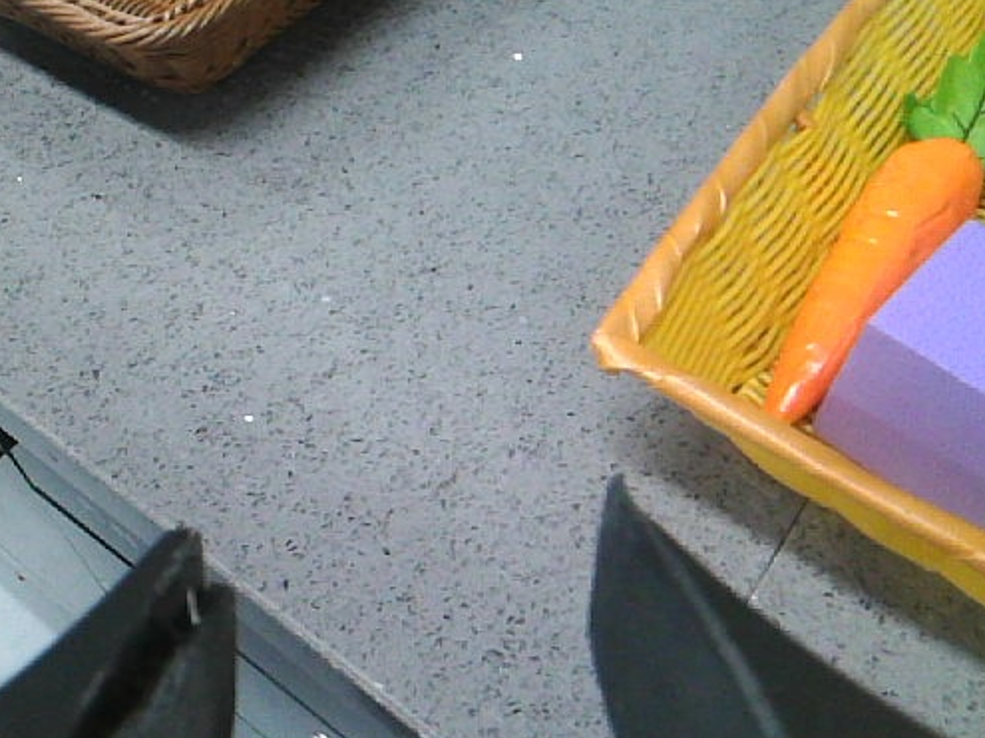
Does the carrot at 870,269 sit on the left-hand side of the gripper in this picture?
No

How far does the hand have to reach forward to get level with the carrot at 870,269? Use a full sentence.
Looking down the gripper's axis, the fingertips are behind the carrot at 870,269 by 9.1 inches.

